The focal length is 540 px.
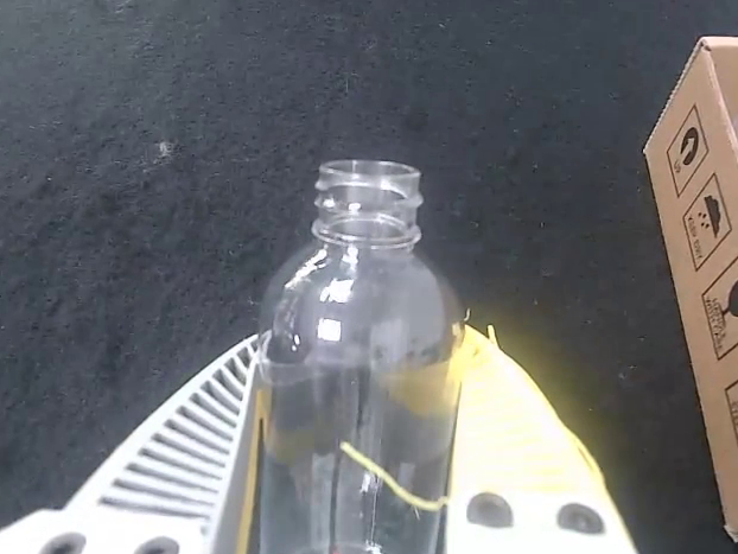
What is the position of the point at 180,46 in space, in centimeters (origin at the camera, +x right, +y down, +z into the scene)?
(-10.3, -12.6, 29.3)

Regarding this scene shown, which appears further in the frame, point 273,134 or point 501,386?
point 273,134

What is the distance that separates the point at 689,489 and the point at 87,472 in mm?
183

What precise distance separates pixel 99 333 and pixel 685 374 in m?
0.203

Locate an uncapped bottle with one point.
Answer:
(364, 230)

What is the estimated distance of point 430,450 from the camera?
0.102m

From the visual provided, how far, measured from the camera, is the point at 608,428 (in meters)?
0.171

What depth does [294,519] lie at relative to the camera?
104 mm

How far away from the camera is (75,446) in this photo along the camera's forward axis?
0.175m

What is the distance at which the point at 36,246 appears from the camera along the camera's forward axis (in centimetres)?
22.0

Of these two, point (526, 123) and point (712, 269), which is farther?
point (526, 123)

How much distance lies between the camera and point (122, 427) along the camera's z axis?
0.177 meters

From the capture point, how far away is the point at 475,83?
26.9cm

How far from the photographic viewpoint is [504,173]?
23.4 cm

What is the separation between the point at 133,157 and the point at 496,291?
0.569 ft

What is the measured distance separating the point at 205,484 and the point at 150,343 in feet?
0.397

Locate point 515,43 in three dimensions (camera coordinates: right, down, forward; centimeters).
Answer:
(7.7, -12.3, 28.5)
